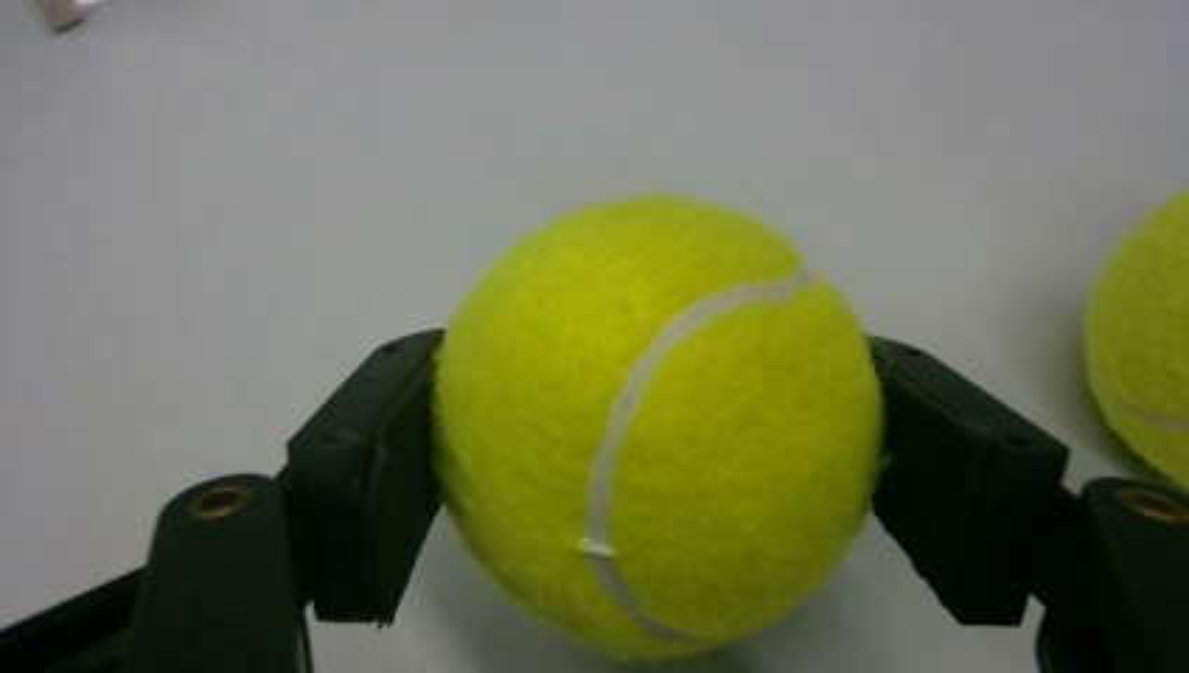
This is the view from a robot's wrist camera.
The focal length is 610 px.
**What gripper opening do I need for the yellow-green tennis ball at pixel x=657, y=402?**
I'd put it at 5.7cm.

